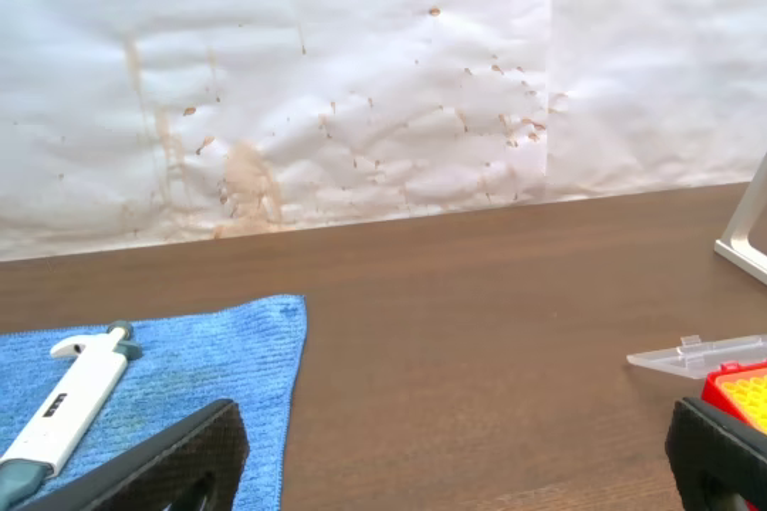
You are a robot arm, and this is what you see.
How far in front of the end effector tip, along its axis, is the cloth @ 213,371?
Estimated 20.4 cm.
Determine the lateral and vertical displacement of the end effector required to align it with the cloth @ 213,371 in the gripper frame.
The in-plane displacement from the gripper axis to the cloth @ 213,371 amounts to 19.9 cm left and 17.1 cm down.
